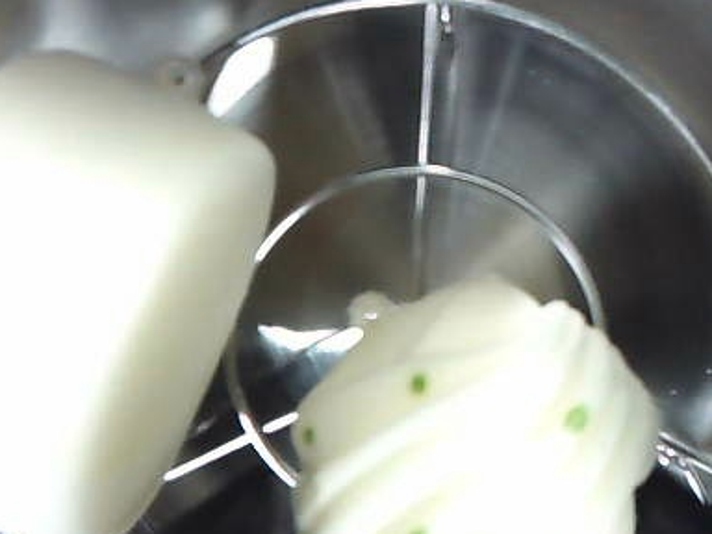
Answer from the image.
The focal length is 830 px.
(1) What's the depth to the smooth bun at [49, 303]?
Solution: About 9.2 centimeters.
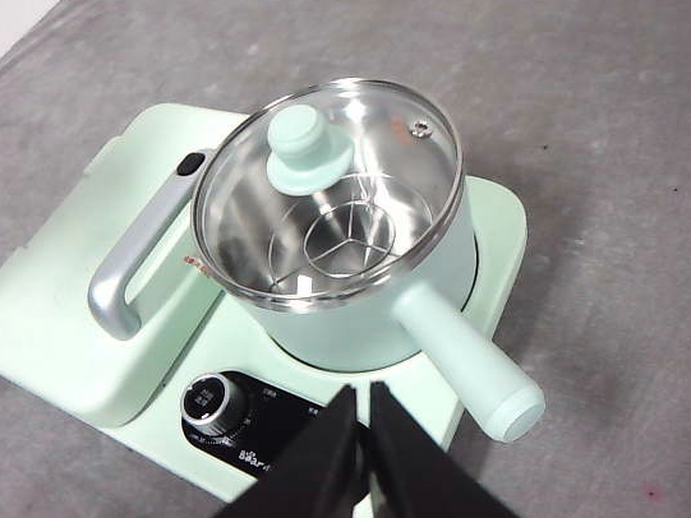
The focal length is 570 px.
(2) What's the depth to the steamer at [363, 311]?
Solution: About 28.5 centimeters.
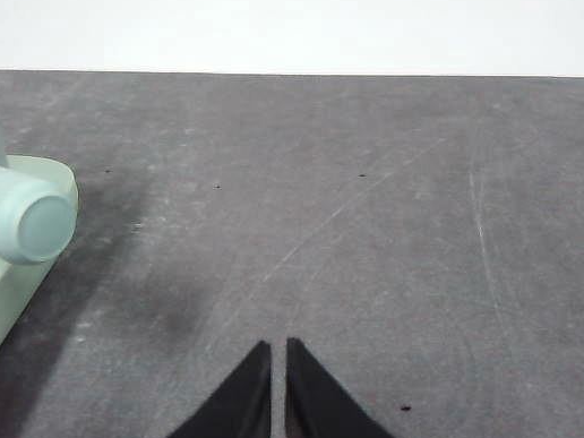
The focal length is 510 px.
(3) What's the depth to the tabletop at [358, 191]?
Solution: About 42.2 centimeters.
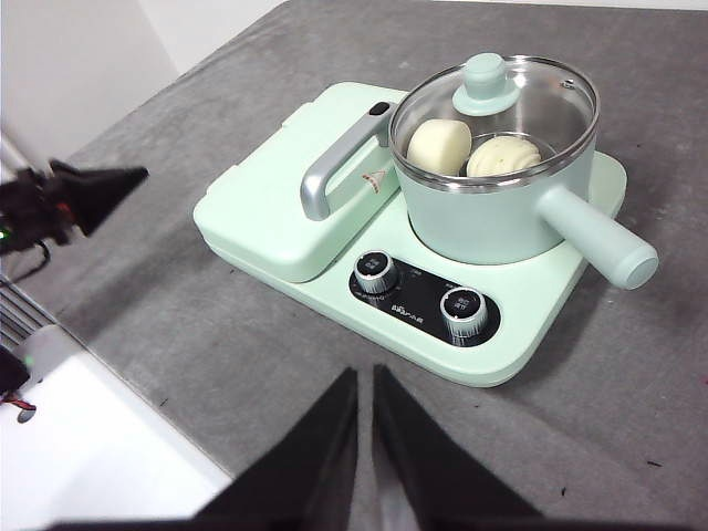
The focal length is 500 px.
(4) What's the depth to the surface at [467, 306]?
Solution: About 36.0 centimeters.
